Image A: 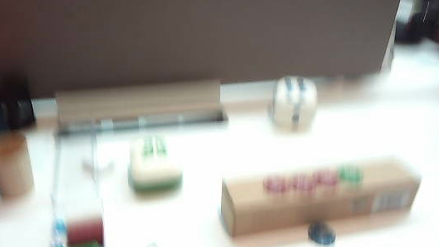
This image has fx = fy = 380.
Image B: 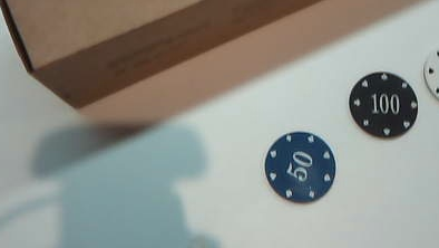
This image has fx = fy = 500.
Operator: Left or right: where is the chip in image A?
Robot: right
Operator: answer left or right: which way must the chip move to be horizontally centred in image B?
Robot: left
